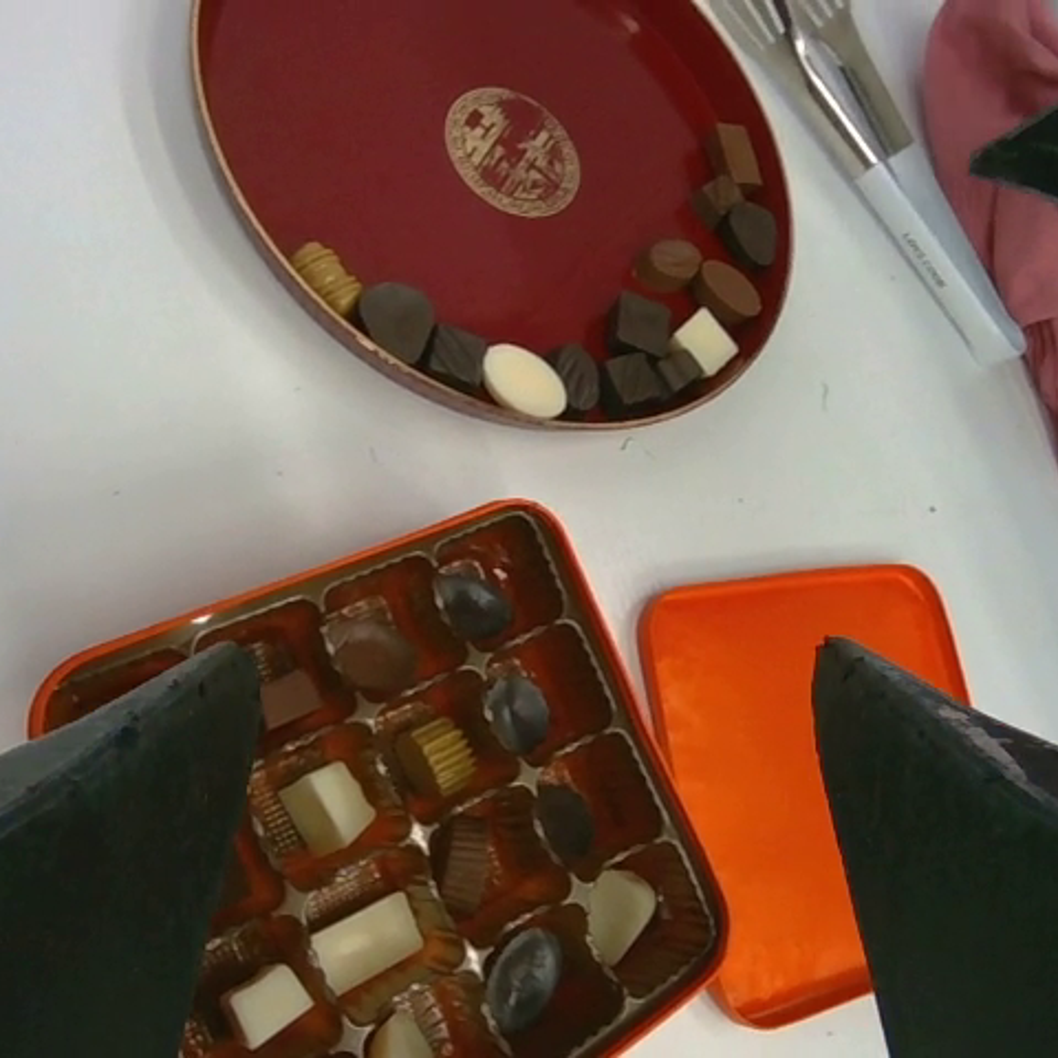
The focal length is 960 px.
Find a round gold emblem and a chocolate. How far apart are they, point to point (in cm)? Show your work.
Round gold emblem: pixel (505, 137), depth ≈ 45.4 cm
Chocolate: pixel (395, 314), depth ≈ 38.1 cm
Difference in the image plane ≈ 10.9 cm
Depth difference = 45.4 − 38.1 = 7.3 cm
Total distance = √(difference in the image plane² + depth difference²) = √(10.9² + 7.3²) = 13.1 cm
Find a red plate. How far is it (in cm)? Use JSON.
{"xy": [355, 93], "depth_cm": 42.2}
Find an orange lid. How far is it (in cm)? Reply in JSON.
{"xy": [732, 633], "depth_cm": 44.0}
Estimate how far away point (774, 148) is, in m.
0.507
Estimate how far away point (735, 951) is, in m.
0.396
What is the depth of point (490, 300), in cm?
42.3
